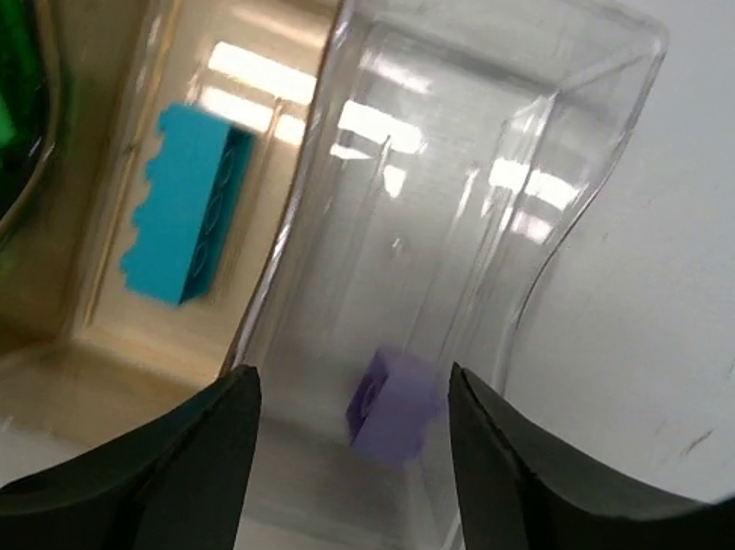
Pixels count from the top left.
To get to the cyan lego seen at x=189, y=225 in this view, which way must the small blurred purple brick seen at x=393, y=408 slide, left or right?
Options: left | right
left
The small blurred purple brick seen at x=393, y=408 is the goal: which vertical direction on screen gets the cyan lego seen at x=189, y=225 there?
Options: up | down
down
